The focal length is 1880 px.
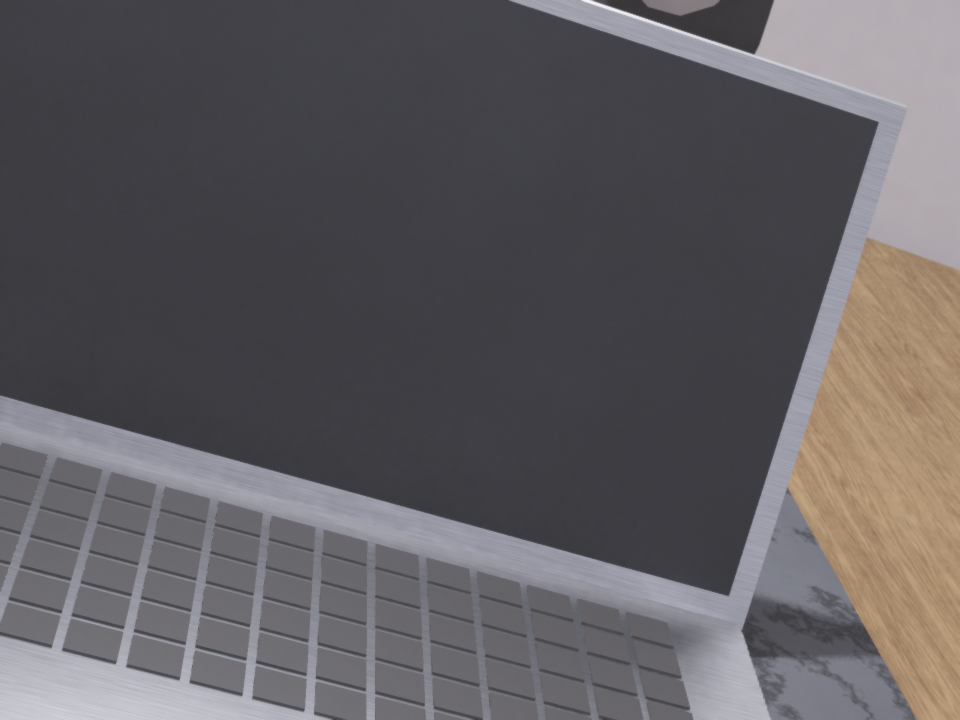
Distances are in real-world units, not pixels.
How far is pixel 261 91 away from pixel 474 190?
82 millimetres

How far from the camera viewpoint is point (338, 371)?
668mm

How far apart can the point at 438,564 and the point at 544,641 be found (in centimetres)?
4.9

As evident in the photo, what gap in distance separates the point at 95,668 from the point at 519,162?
239mm

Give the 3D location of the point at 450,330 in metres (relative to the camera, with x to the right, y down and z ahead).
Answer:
(-0.011, -0.011, 0.673)

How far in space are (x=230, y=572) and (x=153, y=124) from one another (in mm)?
158

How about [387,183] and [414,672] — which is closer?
[414,672]

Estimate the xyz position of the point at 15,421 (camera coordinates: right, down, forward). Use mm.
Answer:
(-162, 21, 654)

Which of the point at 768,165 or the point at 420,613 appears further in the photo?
the point at 768,165

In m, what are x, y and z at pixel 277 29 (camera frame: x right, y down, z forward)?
(-0.070, -0.115, 0.652)

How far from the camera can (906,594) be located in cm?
265.0

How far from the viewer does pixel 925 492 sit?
9.941 ft

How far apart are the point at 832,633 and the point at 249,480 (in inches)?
9.66

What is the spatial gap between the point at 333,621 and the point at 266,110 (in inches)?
7.08

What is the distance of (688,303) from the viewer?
685 mm

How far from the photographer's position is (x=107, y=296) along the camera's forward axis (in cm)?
65.3

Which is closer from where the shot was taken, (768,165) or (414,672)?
(414,672)

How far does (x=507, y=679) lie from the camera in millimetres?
610

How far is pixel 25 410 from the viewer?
654mm

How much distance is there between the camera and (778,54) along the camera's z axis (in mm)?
4233

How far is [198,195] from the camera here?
65.4 cm
